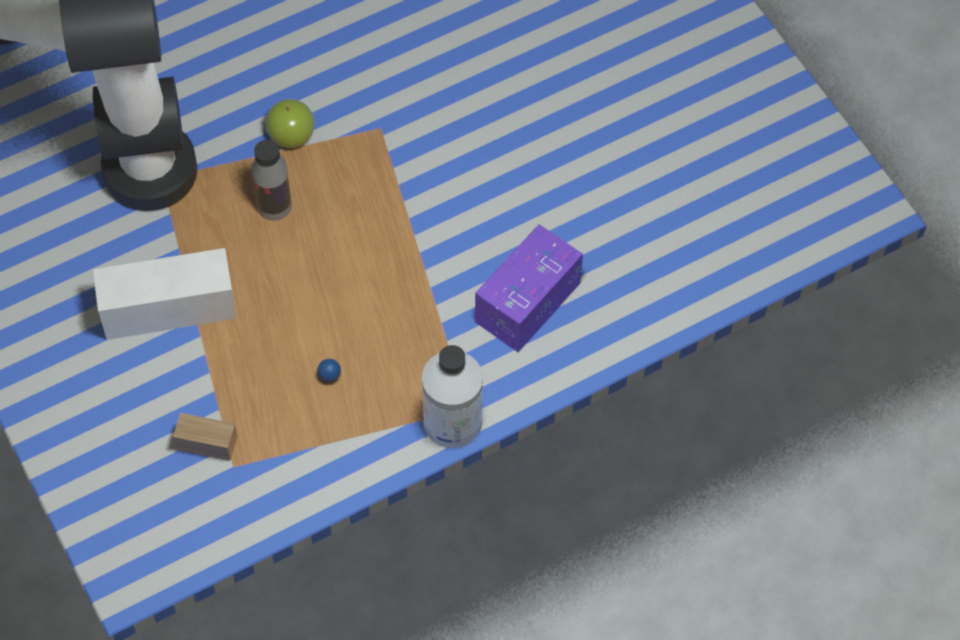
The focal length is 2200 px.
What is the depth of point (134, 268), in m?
2.60
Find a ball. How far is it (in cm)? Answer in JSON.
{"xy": [329, 370], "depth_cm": 258.7}
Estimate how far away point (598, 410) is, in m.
3.33
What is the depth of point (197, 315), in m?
2.62
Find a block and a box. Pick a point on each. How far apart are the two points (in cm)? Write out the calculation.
Block: at (164, 294), depth ≈ 258.4 cm
Box: at (528, 288), depth ≈ 258.9 cm
Gap across the image ≈ 42.8 cm
Depth gap = 258.9 - 258.4 = 0.5 cm
Total distance = √(gap across the image² + depth gap²) = √(42.8² + 0.5²) = 42.8 cm
